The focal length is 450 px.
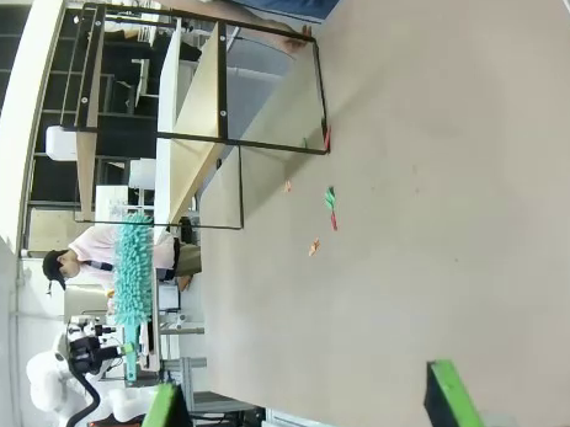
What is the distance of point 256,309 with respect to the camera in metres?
0.868

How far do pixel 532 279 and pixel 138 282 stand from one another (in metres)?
0.913

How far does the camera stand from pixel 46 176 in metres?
5.530

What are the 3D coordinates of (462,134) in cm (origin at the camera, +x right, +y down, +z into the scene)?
(16.3, -7.4, 38.4)

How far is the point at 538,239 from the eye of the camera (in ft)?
0.987

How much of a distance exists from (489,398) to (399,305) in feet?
0.497

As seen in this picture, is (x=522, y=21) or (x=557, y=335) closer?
(x=557, y=335)

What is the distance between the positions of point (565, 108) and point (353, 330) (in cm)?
36.7

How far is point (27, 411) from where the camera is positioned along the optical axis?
15.732ft

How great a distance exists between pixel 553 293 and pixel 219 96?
1.495ft

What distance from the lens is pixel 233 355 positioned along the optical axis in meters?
1.007

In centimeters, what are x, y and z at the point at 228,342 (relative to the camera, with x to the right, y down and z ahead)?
(-13.8, 31.2, 103.9)

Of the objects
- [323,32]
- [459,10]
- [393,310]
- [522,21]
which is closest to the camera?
[522,21]

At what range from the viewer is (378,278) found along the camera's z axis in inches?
19.51

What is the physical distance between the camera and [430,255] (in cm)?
41.8

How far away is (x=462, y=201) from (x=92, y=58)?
48.1cm

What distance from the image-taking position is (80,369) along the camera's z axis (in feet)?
3.324

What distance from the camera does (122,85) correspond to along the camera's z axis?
609.3 cm

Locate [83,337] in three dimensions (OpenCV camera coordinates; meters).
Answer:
(-0.523, 0.313, 1.034)

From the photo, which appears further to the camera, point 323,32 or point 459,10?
point 323,32

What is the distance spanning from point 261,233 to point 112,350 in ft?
1.736

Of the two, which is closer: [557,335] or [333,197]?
[557,335]

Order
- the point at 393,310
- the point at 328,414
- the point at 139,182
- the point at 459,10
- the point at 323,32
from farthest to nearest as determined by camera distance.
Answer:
1. the point at 139,182
2. the point at 323,32
3. the point at 328,414
4. the point at 393,310
5. the point at 459,10
